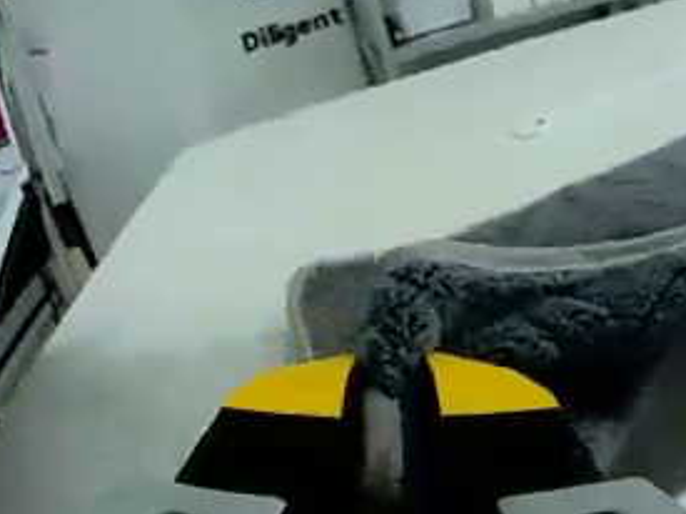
Prompt: How far off is the spot at [81, 195] from whoever took this picture?
a: 4.2 meters
b: 2.5 meters
Response: b

Prompt: Depth of the spot at [123, 68] from the viewer?
a: 2.4 meters
b: 1.7 meters
c: 1.2 meters
Response: a

Prompt: How far does the spot at [288, 101] sit from the spot at [51, 66]?
a: 4.1 meters
b: 1.3 meters
c: 2.3 meters
Response: b

Prompt: How far apart, point to point, are the spot at [228, 51] and the spot at [520, 11]?
a: 1.5 meters
b: 1.0 meters
Response: a

Prompt: From where this photo was taken, how far away is the spot at [520, 11]?
a: 4.8 meters
b: 10.4 meters
c: 2.2 meters
d: 22.3 meters
Response: c

Prompt: Distance from the spot at [180, 48] to the spot at [81, 195]?
a: 0.4 meters
b: 0.9 meters
Response: b

Prompt: What is the distance between the camera and the spot at [180, 48]?
a: 1.1 meters
b: 2.4 meters
Response: b

Prompt: I'd like the distance from the camera to the spot at [288, 101].
a: 1.7 meters
b: 1.1 meters
c: 2.6 meters
Response: c

